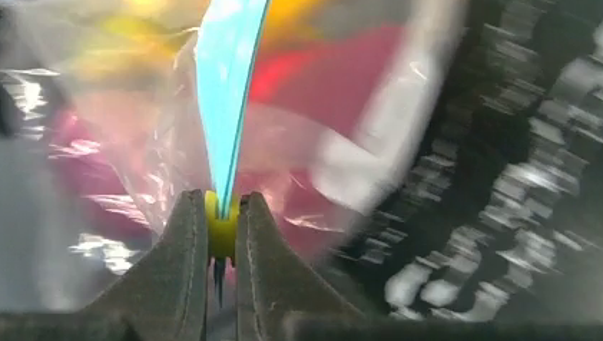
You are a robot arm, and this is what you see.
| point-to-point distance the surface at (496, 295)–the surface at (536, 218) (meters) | 0.04 |
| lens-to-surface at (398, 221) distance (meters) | 0.33 |
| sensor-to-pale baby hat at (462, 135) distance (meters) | Not visible. |
